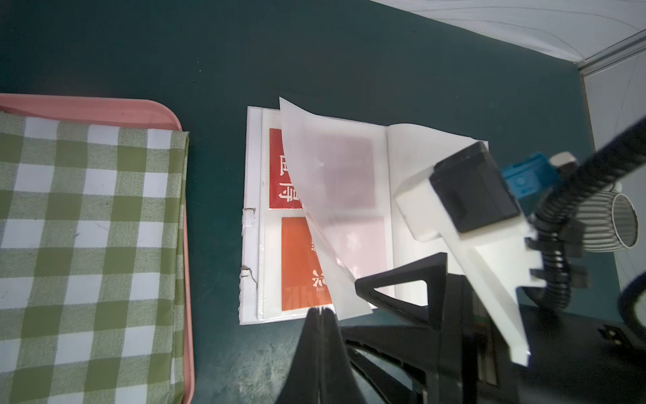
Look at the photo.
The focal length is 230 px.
From the camera's viewpoint, the closer of the spot at pixel [358, 55] and the spot at pixel [337, 315] is the spot at pixel [337, 315].
Between the spot at pixel [479, 103] and the spot at pixel [583, 94], the more distant from the lens is the spot at pixel [583, 94].
The photo places the spot at pixel [88, 94] at a depth of 22.9 centimeters.
The distance from the camera to the spot at pixel [328, 291] is 27.6 centimeters.
The distance from the camera to the spot at pixel [80, 297] is 20.2 centimeters.
